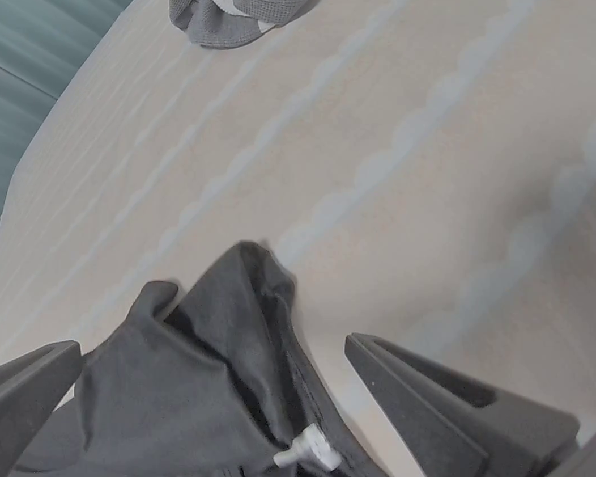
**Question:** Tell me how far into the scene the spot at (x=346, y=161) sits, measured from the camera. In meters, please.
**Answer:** ~0.16 m.

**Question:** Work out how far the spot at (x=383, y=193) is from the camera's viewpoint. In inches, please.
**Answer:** ~6 in.

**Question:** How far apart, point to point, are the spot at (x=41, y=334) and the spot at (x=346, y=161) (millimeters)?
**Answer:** ~412 mm.

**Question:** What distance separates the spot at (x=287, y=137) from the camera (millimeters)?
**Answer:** ~187 mm.

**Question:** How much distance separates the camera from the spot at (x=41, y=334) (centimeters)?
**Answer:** ~28 cm.

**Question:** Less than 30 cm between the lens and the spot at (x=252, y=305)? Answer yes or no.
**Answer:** Yes.

